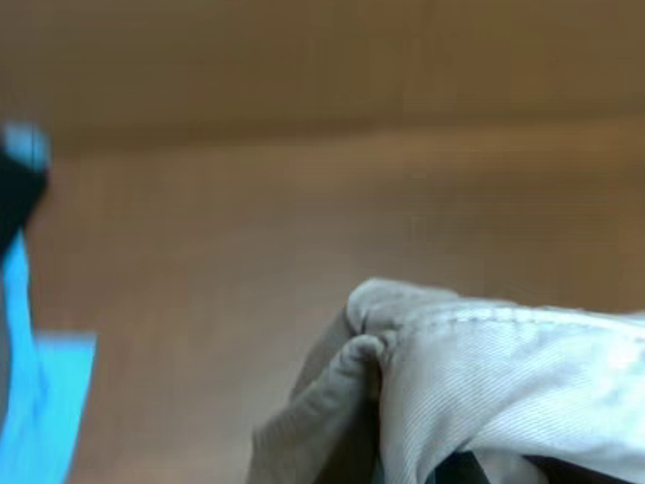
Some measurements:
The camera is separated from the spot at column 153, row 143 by seven hundred twenty-six millimetres.
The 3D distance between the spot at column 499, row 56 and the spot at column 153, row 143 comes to four hundred sixty-seven millimetres.
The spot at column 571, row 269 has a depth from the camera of seven hundred eleven millimetres.
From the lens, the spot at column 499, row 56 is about seven hundred ten millimetres away.
